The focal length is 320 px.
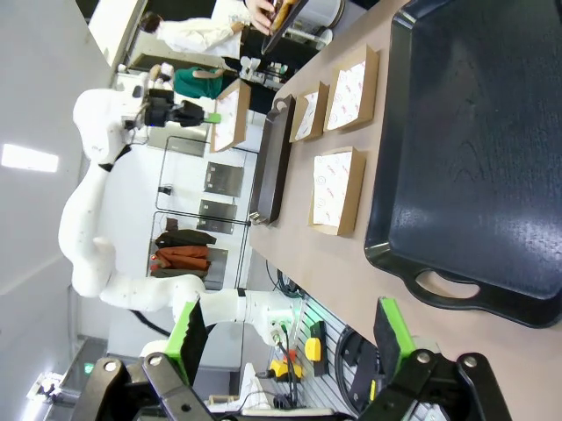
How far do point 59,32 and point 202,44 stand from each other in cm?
132.8

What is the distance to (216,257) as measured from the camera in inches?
163.48

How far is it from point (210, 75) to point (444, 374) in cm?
282.7

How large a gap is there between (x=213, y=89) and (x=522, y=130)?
9.031ft

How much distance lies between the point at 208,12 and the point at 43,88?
2.75 m

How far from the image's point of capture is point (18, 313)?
1.98 meters

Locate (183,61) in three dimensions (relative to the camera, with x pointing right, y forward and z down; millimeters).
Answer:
(-1335, 3826, -2104)

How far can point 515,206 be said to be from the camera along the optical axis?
229 mm

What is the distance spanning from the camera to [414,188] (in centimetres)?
37.1

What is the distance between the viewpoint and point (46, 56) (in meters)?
1.82

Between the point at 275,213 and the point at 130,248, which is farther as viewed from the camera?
the point at 130,248

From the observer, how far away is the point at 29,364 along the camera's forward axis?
82.13 inches

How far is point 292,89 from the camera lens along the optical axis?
0.96 m

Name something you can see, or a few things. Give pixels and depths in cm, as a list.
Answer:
- black tray (474, 148): 28.2 cm

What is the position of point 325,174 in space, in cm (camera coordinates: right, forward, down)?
(8.1, 58.7, -8.0)

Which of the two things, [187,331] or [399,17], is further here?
[399,17]

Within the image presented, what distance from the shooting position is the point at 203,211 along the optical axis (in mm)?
4073

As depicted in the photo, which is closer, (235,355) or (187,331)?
(187,331)
